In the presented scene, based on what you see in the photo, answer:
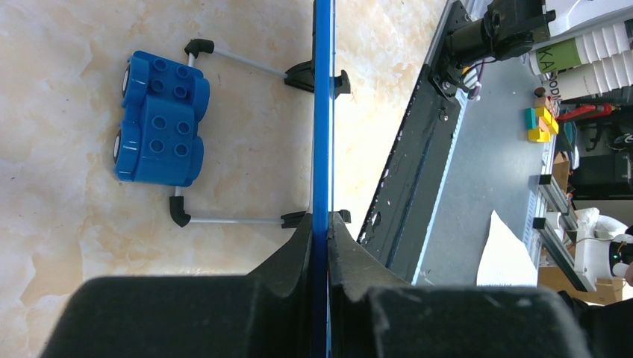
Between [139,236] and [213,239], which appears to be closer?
[139,236]

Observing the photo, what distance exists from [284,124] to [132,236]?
6.70 inches

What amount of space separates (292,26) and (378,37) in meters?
0.145

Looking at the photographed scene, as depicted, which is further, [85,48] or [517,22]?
[517,22]

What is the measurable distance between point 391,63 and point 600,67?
0.680 meters

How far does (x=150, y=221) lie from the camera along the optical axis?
246 mm

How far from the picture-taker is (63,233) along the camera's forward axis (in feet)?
0.694

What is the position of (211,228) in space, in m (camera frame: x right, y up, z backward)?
(-0.094, -0.042, -0.275)

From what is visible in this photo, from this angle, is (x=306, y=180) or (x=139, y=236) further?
(x=306, y=180)

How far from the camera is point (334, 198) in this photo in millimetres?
370

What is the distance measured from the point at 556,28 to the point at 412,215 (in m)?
0.317

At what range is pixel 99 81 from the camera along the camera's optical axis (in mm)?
229

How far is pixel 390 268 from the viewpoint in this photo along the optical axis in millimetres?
418

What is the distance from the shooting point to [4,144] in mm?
196

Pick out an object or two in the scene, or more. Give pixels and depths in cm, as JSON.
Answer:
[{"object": "blue toy brick car", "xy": [160, 119], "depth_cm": 22.0}]

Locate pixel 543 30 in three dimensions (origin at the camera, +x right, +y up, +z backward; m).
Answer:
(0.303, 0.203, -0.436)

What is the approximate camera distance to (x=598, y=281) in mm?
880

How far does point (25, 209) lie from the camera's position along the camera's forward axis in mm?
200
